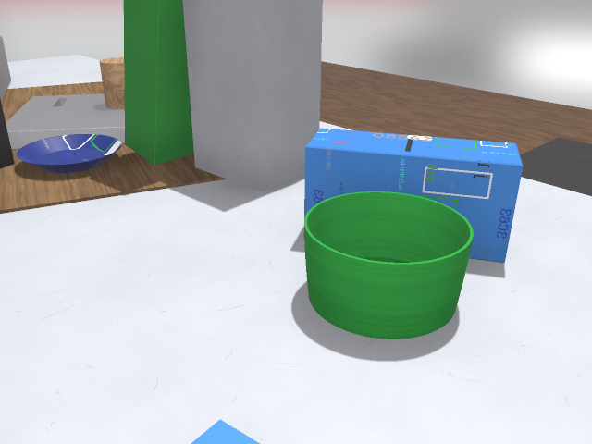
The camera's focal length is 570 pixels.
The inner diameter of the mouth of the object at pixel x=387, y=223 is 3.5 inches.
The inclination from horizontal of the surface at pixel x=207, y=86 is 90°.
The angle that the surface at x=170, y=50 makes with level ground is 78°.
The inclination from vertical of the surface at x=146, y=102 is 0°.
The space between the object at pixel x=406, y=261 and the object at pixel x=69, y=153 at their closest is 9.8 inches.
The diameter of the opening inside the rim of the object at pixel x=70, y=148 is 3.5 inches.
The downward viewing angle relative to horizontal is 25°.
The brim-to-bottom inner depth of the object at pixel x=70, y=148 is 0.4 inches.
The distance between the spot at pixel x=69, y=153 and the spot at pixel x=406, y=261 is 13.8 inches.
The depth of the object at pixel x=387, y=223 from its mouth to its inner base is 1.7 inches.
